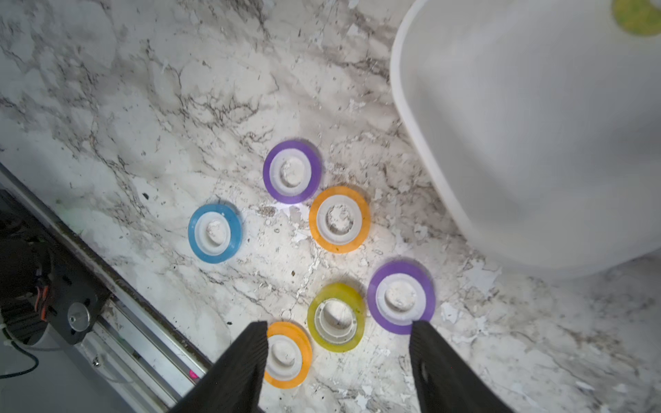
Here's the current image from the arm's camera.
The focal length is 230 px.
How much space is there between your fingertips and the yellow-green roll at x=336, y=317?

12.2 centimeters from the fingertips.

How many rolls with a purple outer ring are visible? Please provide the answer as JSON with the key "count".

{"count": 2}

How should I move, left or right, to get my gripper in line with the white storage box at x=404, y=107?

Hmm, right.

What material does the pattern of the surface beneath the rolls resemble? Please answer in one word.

Marble

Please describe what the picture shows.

The picture shows several colourful rolls resembling tape scattered on a patterned surface beside a white container, with dark gripper fingers at the bottom edge.

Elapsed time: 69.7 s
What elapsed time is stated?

The stated elapsed time is 69.7 s.

